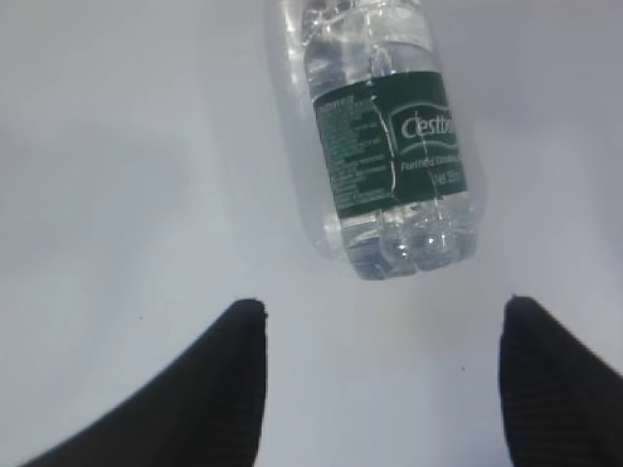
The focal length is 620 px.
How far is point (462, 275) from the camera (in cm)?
30.6
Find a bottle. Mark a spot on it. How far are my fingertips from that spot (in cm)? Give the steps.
Where the fingertips would meet: pixel (383, 343), depth: about 12.0 cm
Bottle: pixel (384, 117), depth: about 25.0 cm
Forward = object depth - fingertip depth = 25.0 - 12.0 = 13.0 cm
Right of the fingertips: about 0.3 cm
Down from the fingertips: about -5.7 cm
Straight-line distance = sqrt(forward^2 + right^2 + down^2) = sqrt(13.0^2 + 0.3^2 + (-5.7)^2) = 14.2 cm
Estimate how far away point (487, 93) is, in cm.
31.2
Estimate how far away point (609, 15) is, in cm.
31.9
